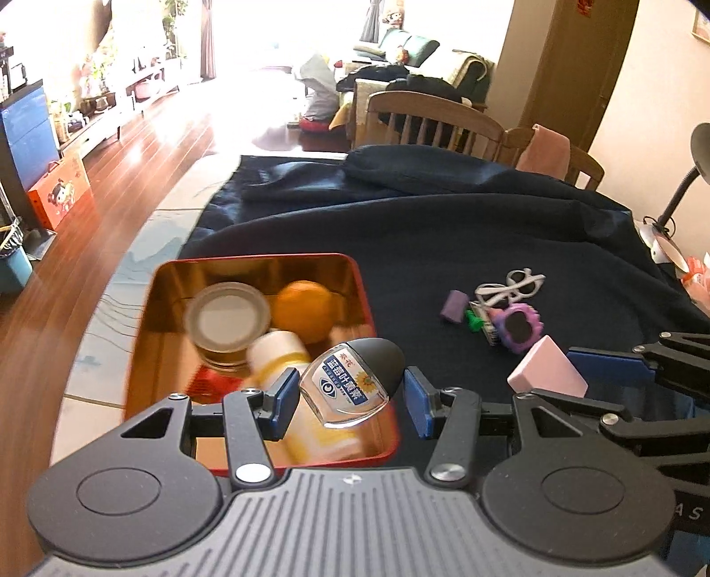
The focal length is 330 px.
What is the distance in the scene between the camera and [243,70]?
3.33 meters

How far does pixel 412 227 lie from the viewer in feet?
1.33

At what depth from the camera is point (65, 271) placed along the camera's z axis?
1.22 m

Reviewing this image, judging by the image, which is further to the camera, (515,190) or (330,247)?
(515,190)

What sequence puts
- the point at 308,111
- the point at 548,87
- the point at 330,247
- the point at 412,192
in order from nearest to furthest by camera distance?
the point at 330,247 < the point at 412,192 < the point at 548,87 < the point at 308,111

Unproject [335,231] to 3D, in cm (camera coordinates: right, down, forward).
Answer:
(-1.7, -7.7, 38.1)

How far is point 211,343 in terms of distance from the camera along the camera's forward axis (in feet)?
0.84

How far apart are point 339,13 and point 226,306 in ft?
15.16

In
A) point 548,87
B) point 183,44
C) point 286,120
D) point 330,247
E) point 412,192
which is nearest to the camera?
point 330,247

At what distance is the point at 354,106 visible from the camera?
67.70 inches

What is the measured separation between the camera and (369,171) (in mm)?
476

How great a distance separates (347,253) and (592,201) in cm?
46.6

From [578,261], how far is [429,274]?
280mm

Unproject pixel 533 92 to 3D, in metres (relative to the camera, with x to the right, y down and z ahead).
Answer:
(1.198, -1.341, 1.640)

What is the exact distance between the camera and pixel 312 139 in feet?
7.48

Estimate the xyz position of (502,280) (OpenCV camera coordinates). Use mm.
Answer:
(195, -21, 395)

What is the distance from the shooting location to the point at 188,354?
27.4 cm

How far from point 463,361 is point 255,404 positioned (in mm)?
254

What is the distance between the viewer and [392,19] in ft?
10.34

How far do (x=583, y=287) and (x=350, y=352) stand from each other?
431 mm

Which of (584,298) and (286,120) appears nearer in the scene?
(584,298)

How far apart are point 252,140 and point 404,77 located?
1.21 m

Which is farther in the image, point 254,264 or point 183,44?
point 183,44
